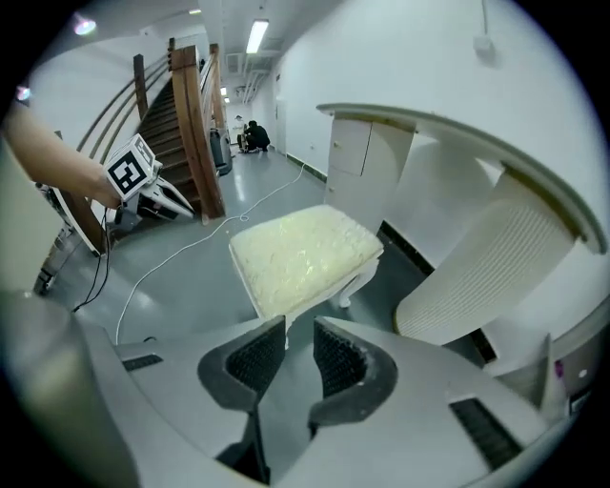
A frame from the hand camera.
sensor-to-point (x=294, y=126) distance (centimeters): 206.0
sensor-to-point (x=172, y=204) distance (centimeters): 22.5
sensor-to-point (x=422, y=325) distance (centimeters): 42.6
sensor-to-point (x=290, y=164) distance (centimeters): 234.9
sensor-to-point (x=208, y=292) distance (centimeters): 66.6
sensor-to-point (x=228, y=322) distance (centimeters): 57.3
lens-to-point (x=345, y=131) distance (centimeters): 50.1
